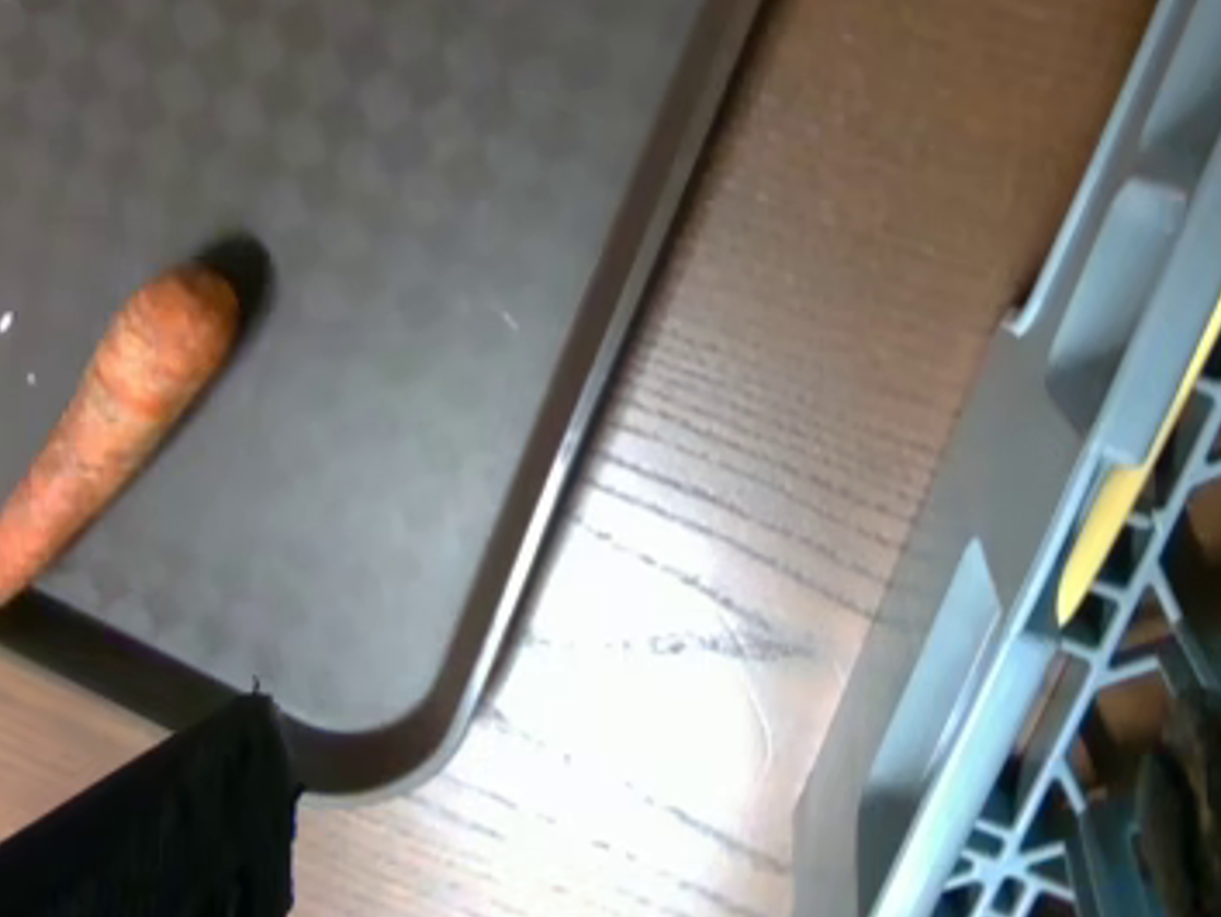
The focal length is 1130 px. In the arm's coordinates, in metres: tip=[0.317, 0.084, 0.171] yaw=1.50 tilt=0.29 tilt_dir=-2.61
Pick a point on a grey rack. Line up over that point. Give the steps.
Grey rack: at (963, 835)
Where the gripper would land: (832, 382)
Offset right in the picture ≈ 0.029 m
Offset up in the picture ≈ -0.055 m
Picture right, in the arm's axes = (cos(yaw), sin(yaw)) = (cos(1.50), sin(1.50)) = (0.071, 0.997)
Picture up, in the arm's axes = (-sin(yaw), cos(yaw)) = (-0.997, 0.071)
Move = offset right × picture right + offset up × picture up = 0.029 × (0.071, 0.997) + (-0.055) × (-0.997, 0.071) = (0.057, 0.025) m
Target = tip + move = (0.317, 0.084) + (0.057, 0.025) = (0.374, 0.109) m
Distance to move = √(0.057² + 0.025²) = 0.062 m
Lined up to begin with (within 0.02 m)? 0.062 ≥ 0.02, so no
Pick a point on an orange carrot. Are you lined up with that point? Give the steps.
Orange carrot: at (164, 347)
Where the gripper would land: (832, 382)
Offset right in the picture ≈ -0.160 m
Offset up in the picture ≈ 0.008 m
Picture right, in the arm's axes = (cos(yaw), sin(yaw)) = (cos(1.50), sin(1.50)) = (0.071, 0.997)
Picture up, in the arm's axes = (-sin(yaw), cos(yaw)) = (-0.997, 0.071)
Move = offset right × picture right + offset up × picture up = -0.160 × (0.071, 0.997) + 0.008 × (-0.997, 0.071) = (-0.019, -0.159) m
Target = tip + move = (0.317, 0.084) + (-0.019, -0.159) = (0.298, -0.075) m
Distance to move = √((-0.019)² + (-0.159)²) = 0.160 m
Lined up (within 0.02 m)? 0.160 ≥ 0.02, so no
